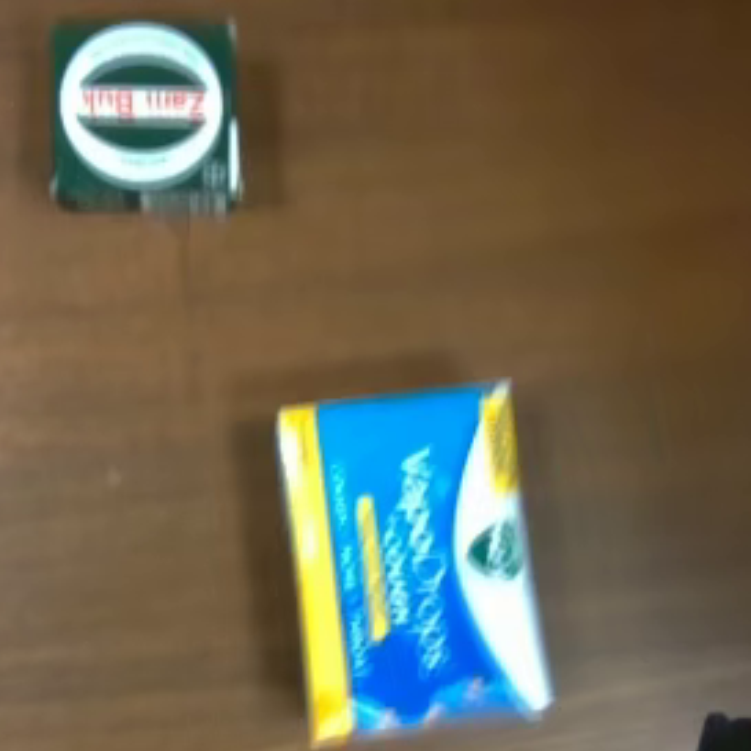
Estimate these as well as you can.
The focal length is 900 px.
Is the width of the dark green Zam-Buk box at [147, 155] above 4 centimeters? (yes/no)
yes
Need depth of the dark green Zam-Buk box at [147, 155] from the camera.
about 31.3 centimeters
